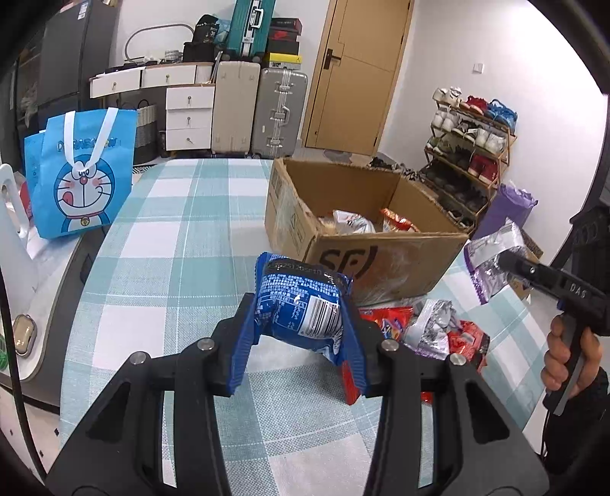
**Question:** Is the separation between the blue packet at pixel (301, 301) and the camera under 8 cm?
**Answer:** nope

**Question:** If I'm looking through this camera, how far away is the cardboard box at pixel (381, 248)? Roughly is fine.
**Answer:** I'd estimate 24 cm.

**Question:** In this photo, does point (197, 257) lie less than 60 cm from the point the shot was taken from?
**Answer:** yep

